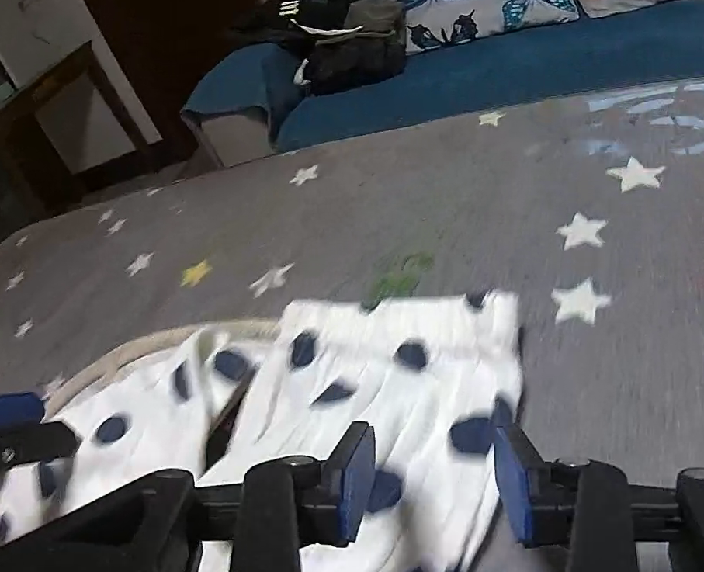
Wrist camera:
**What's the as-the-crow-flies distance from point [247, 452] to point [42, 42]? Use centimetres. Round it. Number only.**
305

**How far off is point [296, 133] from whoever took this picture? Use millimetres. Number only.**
1379

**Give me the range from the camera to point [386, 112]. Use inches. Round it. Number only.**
50

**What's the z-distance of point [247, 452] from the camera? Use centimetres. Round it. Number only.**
23

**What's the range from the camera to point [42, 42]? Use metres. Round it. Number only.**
2.48

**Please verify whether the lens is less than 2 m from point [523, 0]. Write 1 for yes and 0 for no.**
1

